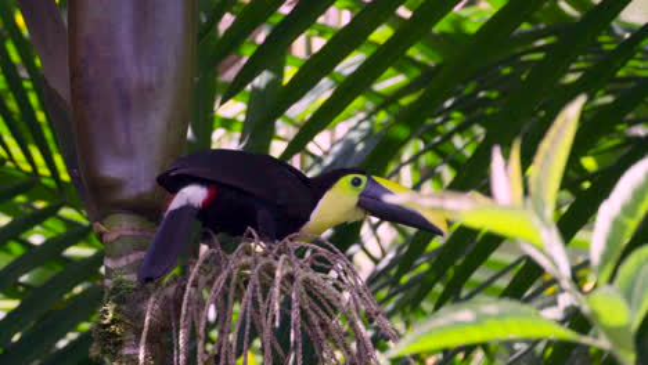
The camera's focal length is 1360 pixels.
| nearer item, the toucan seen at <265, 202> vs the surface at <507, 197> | the surface at <507, 197> |
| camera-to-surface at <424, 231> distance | 2.21 m |
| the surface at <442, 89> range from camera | 1.97 m |
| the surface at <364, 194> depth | 2.22 m |
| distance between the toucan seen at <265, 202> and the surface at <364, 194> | 0.19 m |
